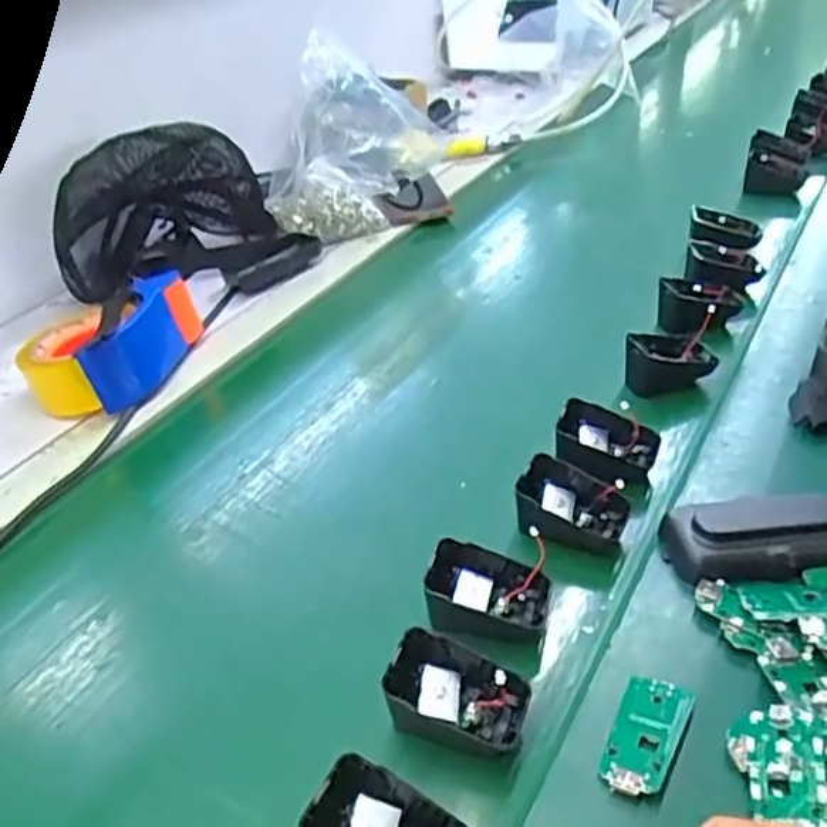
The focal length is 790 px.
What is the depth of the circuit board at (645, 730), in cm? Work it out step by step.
Edge pixels: (665, 681), (624, 795)
Physical size ≈ 5.8 cm
Apparent size = √((665 − 624)² + (795 − 681)²) = 121 px
Depth = focal length × physical size / apparent size = 790 × 5.8 / 121 = 37.9 cm
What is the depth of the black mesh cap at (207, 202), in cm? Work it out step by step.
Edge pixels: (55, 255), (317, 239)
Physical size ≈ 28.5 cm
Apparent size = √((317 − 55)² + (255 − 239)²) = 262 px
Depth = focal length × physical size / apparent size = 790 × 28.5 / 262 = 85.9 cm
